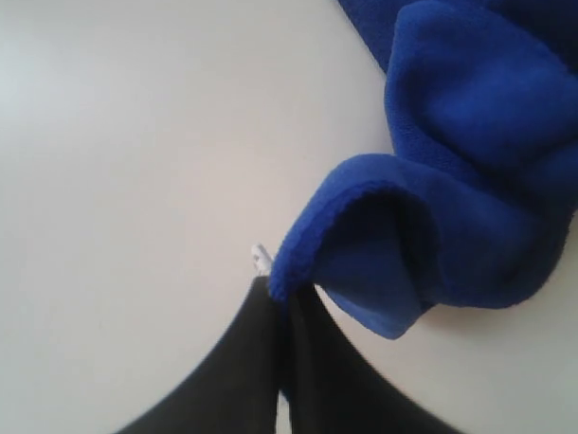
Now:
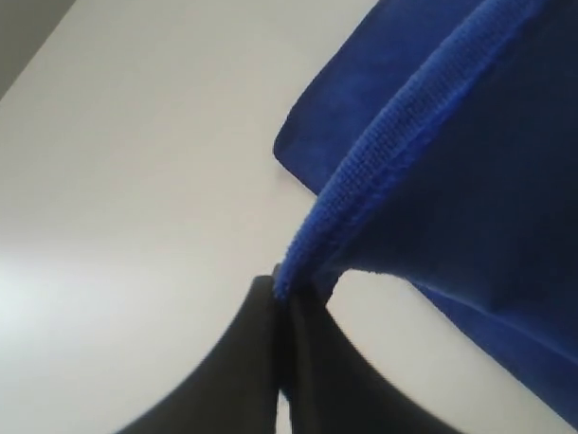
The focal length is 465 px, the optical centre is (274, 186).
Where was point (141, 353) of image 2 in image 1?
[20, 25]
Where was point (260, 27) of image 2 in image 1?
out of view
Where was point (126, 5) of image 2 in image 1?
out of view
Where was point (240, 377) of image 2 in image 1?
on the gripper
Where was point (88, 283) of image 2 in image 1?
out of view
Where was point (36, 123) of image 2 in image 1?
out of view
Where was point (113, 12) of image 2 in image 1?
out of view
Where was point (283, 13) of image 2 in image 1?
out of view
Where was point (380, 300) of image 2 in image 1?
out of view
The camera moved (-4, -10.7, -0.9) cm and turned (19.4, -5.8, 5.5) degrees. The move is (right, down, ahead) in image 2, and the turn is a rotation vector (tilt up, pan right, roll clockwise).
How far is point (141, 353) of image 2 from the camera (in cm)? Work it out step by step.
Same point in image 1: (20, 25)
Lens distortion: small
Without the rotation = (20, 25) rotated by (-19.4, 5.8, -5.5) degrees = (83, 212)
Disparity in y = 212 - 353 = -141 px
Pixels from centre = 212 - 186 = 26 px
Depth = (focal length · move down - pixels from centre · move ahead) / disparity = (465 · (-10.7) - 26 · (-0.9)) / (-141) = (-4975.5 - (-23.4)) / (-141) = -4952.1 / (-141) = 35.1 cm
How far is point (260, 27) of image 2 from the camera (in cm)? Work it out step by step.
Same point in image 1: out of view, so can't triangulate
Depth ≈ 36.2 cm
